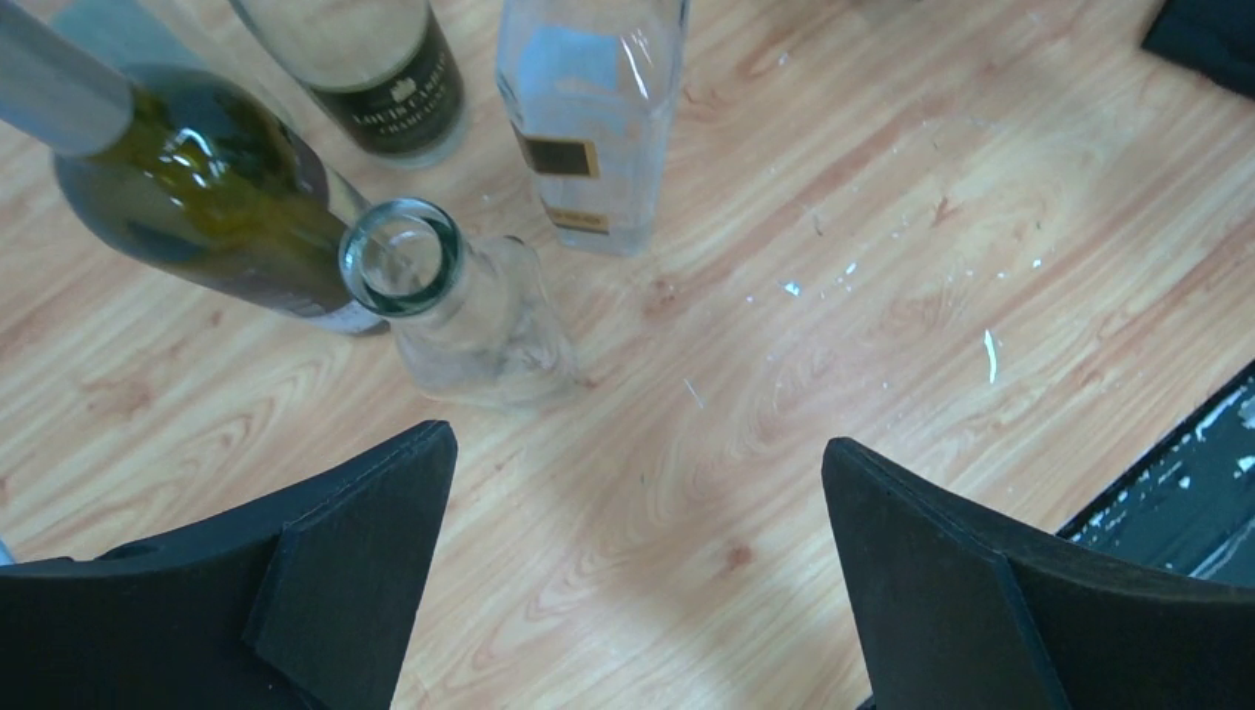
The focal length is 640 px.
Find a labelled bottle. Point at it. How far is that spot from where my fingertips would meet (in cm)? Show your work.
Where the fingertips would meet: pixel (635, 441), depth ≈ 14.9 cm
Labelled bottle: pixel (197, 185), depth ≈ 20.9 cm
Forward = object depth - fingertip depth = 20.9 - 14.9 = 6.0 cm
Right of the fingertips ≈ -14.5 cm
Down from the fingertips ≈ -7.7 cm
Total distance = √(forward² + right² + down²) = √(6.0² + (-14.5)² + (-7.7)²) = 17.5 cm
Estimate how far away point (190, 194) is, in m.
0.208
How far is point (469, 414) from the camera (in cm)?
40.0
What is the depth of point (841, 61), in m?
0.435
